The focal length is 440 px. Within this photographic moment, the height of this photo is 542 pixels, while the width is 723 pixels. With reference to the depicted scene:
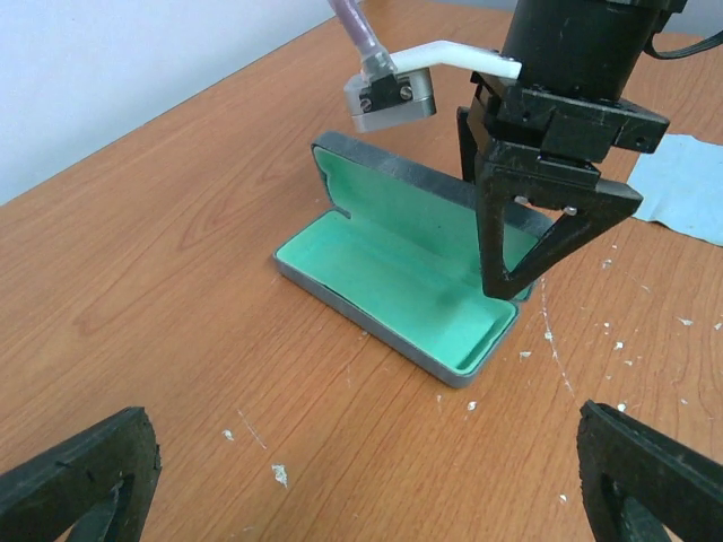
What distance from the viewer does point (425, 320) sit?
0.28 meters

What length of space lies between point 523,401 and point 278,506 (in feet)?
0.46

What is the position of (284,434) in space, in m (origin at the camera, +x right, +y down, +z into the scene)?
(-0.040, 0.089, 0.242)

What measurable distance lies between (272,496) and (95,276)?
0.737 feet

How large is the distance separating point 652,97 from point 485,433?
0.42 meters

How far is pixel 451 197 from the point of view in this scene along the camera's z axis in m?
0.24

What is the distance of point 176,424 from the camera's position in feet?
0.82

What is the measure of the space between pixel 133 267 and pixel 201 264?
5.5cm

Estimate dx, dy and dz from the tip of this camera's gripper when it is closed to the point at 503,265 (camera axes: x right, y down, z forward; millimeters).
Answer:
(69, -38, 119)

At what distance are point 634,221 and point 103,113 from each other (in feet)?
1.75

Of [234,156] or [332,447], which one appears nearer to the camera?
[332,447]

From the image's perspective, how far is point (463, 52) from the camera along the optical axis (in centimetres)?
18.8

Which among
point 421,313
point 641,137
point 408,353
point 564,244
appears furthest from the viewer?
point 421,313

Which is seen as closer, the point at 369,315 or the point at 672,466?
the point at 672,466

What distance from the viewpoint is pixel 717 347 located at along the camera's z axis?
10.17 inches

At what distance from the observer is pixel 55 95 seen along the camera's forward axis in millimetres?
441

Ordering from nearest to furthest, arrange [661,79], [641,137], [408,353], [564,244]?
[641,137]
[564,244]
[408,353]
[661,79]

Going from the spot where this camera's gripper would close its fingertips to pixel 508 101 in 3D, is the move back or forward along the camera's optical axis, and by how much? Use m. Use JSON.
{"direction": "forward", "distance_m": 0.074}

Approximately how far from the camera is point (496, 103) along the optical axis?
7.37 inches

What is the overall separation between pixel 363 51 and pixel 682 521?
19.0cm

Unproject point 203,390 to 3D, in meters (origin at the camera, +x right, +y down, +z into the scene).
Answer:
(-0.092, 0.071, 0.264)

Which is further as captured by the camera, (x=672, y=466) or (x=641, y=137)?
(x=641, y=137)

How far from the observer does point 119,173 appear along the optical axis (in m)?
0.43

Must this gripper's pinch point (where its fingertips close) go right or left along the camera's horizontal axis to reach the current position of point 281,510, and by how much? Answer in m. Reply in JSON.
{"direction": "left", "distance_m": 0.039}

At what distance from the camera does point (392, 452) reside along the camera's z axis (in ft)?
0.76

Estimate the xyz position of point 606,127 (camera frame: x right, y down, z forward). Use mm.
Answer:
(95, -56, 168)

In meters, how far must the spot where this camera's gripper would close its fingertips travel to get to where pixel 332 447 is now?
0.15
